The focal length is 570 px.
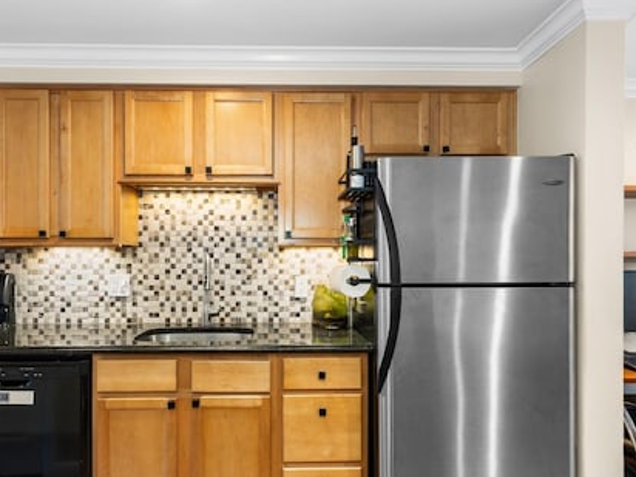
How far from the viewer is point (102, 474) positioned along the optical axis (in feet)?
7.89

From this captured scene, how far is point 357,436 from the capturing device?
2.51 meters

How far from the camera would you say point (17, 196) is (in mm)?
2812

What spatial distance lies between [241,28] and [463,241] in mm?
1380

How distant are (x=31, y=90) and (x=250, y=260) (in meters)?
1.44

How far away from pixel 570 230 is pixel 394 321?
2.65ft

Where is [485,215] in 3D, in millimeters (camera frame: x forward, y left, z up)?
(2367, -677, 92)

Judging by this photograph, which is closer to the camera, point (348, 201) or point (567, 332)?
point (567, 332)

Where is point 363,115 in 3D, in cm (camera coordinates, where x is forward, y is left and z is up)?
(299, -23, 64)

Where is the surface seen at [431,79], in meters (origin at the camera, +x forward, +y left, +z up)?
(2.98, -0.57, 0.81)

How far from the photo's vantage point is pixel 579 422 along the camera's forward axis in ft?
7.84

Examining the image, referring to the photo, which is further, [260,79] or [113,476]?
[260,79]

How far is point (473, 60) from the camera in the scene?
2957 millimetres

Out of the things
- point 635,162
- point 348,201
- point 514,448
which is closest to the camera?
point 514,448

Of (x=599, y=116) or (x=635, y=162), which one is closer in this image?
(x=599, y=116)

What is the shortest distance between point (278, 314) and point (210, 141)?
3.38 ft

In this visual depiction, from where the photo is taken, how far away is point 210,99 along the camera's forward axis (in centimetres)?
292

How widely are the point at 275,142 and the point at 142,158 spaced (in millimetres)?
687

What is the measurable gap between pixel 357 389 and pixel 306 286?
33.1 inches

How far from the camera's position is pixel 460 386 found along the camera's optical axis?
2342mm

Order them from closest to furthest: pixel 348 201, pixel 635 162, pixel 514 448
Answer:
pixel 514 448, pixel 348 201, pixel 635 162

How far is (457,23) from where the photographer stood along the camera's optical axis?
2.63m

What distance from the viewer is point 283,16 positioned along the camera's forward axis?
8.20ft
